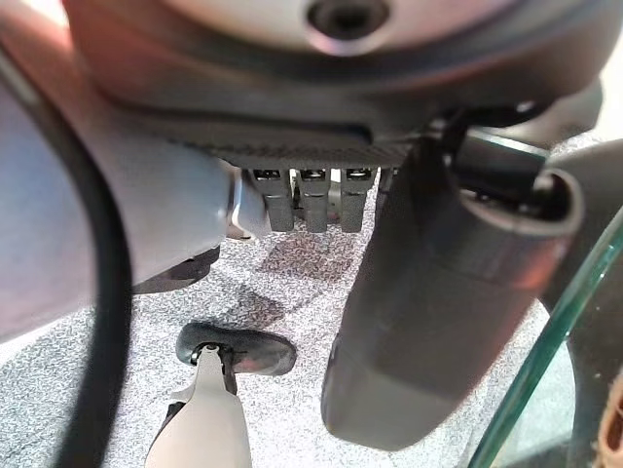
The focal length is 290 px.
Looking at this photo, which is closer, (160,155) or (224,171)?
(160,155)

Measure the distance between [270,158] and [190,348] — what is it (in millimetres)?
501

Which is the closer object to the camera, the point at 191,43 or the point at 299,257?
the point at 191,43

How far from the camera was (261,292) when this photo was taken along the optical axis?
1.757ft

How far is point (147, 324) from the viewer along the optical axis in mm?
528

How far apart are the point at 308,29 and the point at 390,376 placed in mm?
76

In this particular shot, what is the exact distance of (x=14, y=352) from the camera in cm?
51.3

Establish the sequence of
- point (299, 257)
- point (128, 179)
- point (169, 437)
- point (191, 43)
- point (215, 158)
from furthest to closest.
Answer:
point (299, 257), point (169, 437), point (215, 158), point (128, 179), point (191, 43)

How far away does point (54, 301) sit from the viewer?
2.52 inches

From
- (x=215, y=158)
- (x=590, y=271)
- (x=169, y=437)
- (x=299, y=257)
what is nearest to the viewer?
(x=215, y=158)

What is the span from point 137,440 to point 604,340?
740 mm

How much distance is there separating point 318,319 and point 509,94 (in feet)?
1.764

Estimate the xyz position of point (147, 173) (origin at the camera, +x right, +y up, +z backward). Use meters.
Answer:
(-0.044, 0.018, -0.072)

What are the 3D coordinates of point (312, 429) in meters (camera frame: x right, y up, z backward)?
(-0.029, -0.372, -0.603)

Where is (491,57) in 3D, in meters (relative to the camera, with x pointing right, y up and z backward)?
(0.025, 0.029, -0.045)

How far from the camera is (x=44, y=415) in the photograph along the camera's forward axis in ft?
1.784

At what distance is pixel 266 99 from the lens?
0.177ft

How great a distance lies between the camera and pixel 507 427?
184mm

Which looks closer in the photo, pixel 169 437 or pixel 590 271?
pixel 590 271

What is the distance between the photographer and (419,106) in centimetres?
5.3

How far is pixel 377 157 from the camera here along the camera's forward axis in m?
0.072

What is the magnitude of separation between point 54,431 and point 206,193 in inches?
29.85
